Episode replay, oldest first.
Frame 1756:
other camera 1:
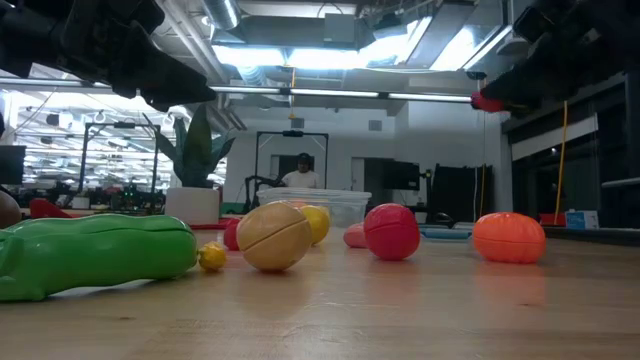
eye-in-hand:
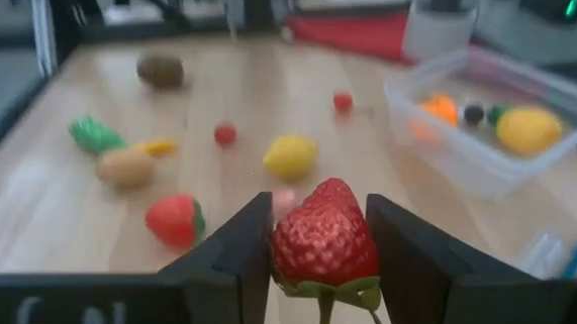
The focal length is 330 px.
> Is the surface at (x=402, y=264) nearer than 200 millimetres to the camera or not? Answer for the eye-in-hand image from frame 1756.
yes
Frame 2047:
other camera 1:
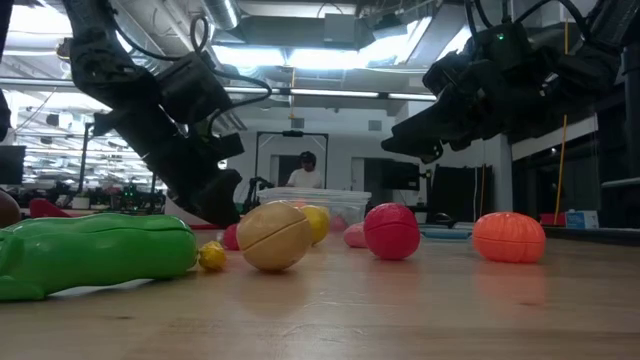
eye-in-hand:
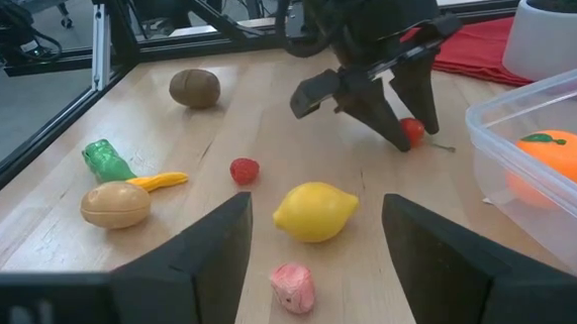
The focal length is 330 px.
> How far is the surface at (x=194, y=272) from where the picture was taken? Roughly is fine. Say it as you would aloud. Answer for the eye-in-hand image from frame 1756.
fifty-nine millimetres
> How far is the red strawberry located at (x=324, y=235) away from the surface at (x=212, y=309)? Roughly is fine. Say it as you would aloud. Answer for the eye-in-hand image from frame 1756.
forty-two millimetres
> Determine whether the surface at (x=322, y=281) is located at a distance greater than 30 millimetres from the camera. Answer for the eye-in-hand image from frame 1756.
yes
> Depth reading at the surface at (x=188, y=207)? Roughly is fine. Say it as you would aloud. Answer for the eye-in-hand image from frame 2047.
two hundred ninety-nine millimetres
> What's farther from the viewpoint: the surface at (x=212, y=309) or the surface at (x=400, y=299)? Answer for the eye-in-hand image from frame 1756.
the surface at (x=400, y=299)
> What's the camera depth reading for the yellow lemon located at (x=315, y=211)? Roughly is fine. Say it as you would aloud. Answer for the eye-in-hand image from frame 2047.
two hundred twenty-eight millimetres
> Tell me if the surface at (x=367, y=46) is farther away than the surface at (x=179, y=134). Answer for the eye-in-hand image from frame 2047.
no
